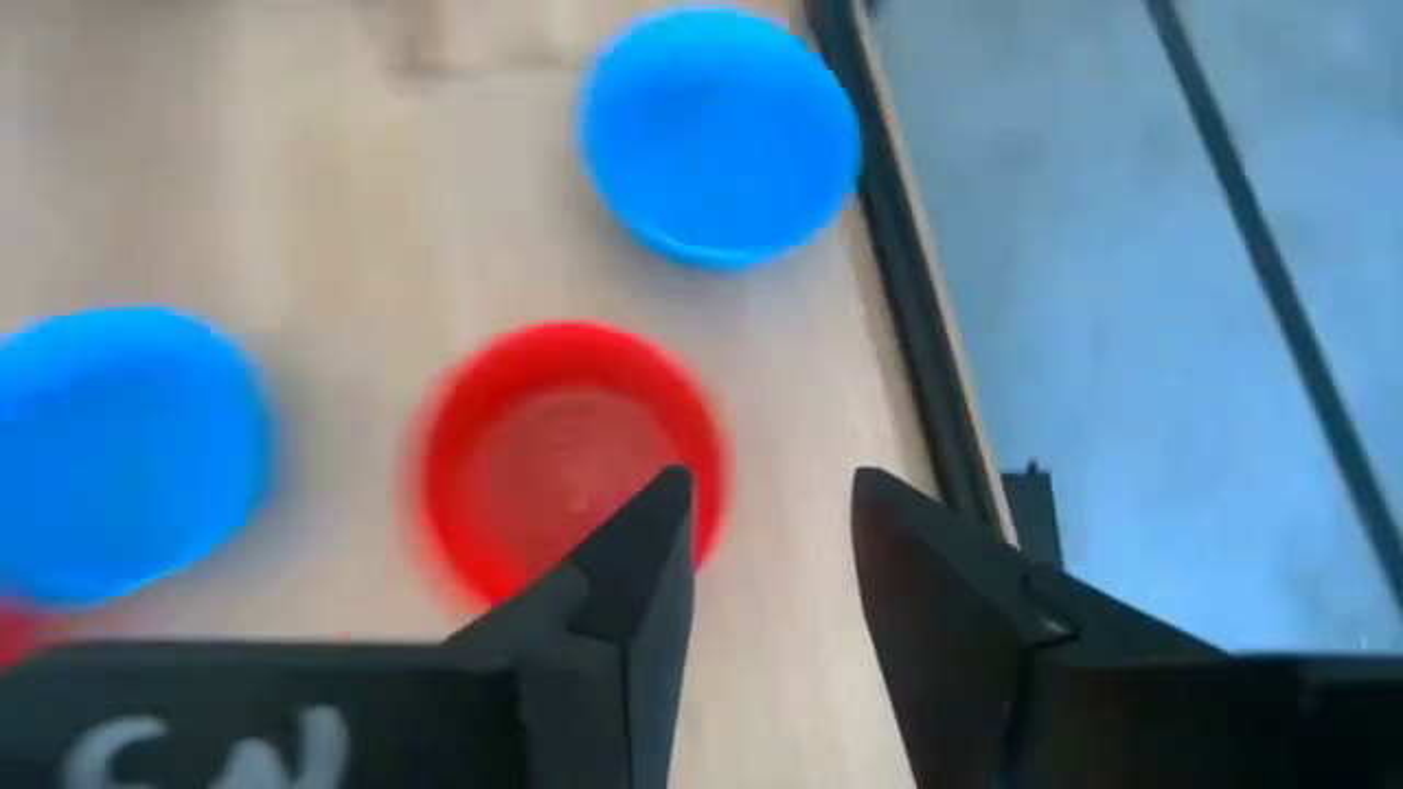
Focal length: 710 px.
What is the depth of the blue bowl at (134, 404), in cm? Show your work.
Real span ≈ 13.4 cm
Opposite edges: (137, 307), (137, 588)
Span in pixels = 588 - 307 = 281 px
Depth = focal length · real span / span in pixels = 710 · 13.4 / 281 = 33.9 cm
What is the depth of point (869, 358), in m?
0.399
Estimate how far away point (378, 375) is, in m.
0.374
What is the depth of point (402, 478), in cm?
36.3
